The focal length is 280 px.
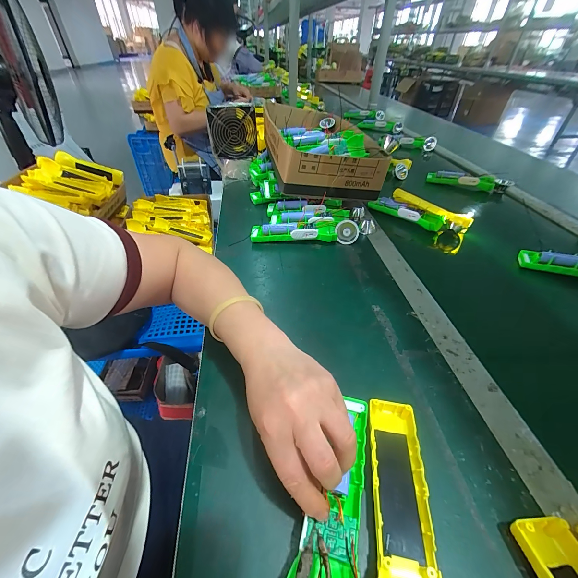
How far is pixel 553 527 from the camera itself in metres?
0.212

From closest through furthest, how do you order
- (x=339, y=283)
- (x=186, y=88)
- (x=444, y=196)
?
(x=339, y=283), (x=444, y=196), (x=186, y=88)

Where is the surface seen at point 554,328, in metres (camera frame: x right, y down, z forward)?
(0.538, 0.080, 0.557)

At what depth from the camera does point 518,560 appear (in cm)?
20.9

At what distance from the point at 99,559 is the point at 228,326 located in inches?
7.05

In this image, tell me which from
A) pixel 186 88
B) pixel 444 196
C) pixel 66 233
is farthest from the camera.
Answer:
pixel 186 88

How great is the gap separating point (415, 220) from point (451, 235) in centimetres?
8.7

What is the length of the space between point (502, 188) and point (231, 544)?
0.940 meters

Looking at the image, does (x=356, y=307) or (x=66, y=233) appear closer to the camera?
(x=66, y=233)

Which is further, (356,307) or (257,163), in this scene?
(257,163)

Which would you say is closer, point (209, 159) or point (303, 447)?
point (303, 447)

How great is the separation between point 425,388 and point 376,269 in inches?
8.72

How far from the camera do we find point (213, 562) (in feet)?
0.686

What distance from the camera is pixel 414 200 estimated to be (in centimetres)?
59.7

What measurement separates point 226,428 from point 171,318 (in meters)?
0.460

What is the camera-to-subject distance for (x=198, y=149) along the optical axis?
1.486 metres

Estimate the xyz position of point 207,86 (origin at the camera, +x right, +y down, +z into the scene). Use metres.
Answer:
(-0.429, -1.063, 1.441)

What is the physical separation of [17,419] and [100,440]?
0.170 ft

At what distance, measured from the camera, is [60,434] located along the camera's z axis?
171 millimetres

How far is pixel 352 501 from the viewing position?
23.3 centimetres

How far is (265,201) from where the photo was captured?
658mm

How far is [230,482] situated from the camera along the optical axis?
0.247 meters

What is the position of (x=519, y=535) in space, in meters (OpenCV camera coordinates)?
(0.173, 0.184, 0.206)
